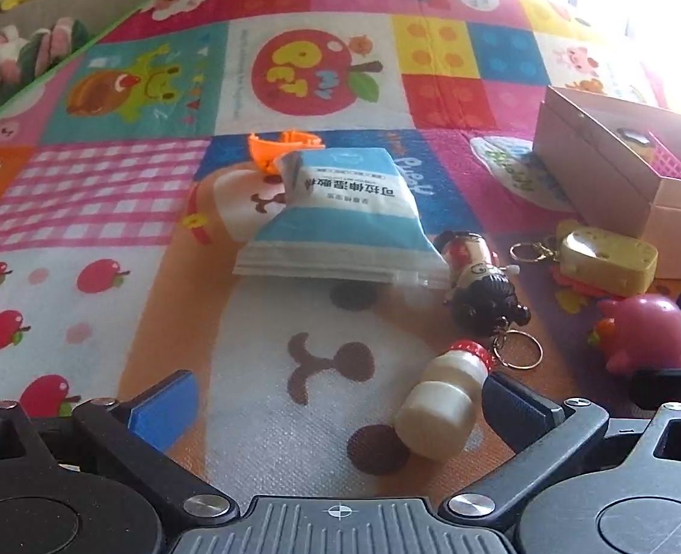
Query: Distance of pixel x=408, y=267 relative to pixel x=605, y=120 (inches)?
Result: 12 inches
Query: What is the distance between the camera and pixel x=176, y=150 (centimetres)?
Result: 39 centimetres
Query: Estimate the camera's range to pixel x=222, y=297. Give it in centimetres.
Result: 22 centimetres
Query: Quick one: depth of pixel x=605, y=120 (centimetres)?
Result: 36 centimetres
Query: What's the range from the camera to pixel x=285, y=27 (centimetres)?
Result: 48 centimetres
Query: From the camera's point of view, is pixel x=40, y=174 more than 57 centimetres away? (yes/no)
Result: No
